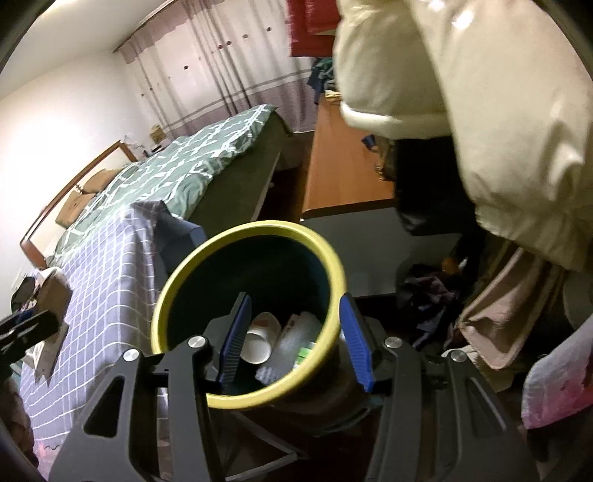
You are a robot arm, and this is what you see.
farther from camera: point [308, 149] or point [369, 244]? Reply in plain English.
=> Of point [308, 149] and point [369, 244], the more remote from the camera is point [308, 149].
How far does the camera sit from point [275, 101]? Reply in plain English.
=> In this image, the depth of point [275, 101] is roughly 234.7 centimeters.
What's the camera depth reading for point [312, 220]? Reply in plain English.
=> The image puts point [312, 220] at a depth of 51.6 centimeters.
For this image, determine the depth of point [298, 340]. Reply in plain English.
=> From the lens, point [298, 340] is about 36.1 centimeters away.
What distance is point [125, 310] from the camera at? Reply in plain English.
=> The range from the camera to point [125, 310] is 20.7 centimeters.
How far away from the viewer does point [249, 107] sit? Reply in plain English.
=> The distance between the lens and point [249, 107] is 242.9 centimeters.
